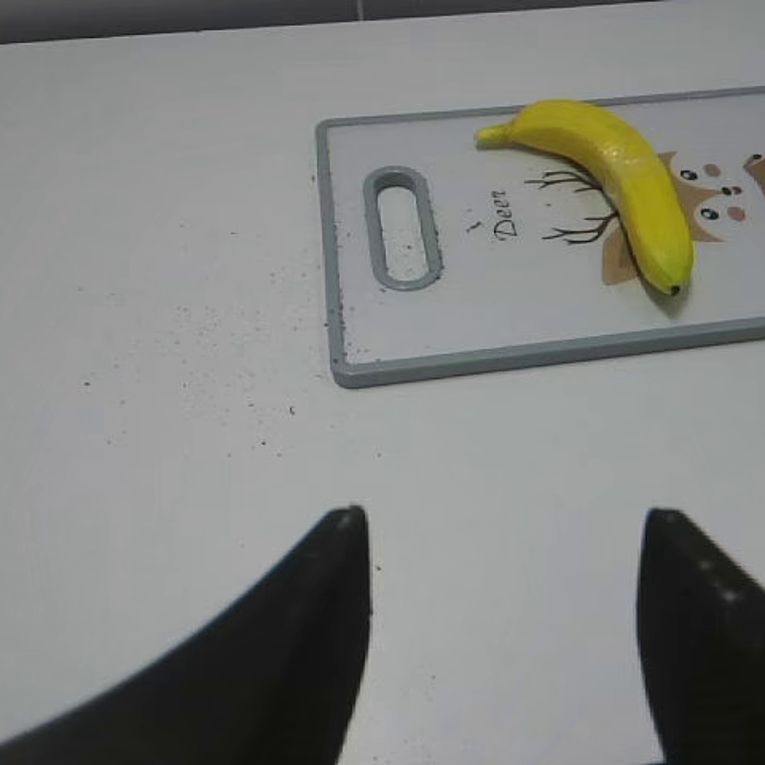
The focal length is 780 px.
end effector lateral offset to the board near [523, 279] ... right 1.6 centimetres
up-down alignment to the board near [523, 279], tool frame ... down 4.3 centimetres
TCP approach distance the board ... 34.2 centimetres
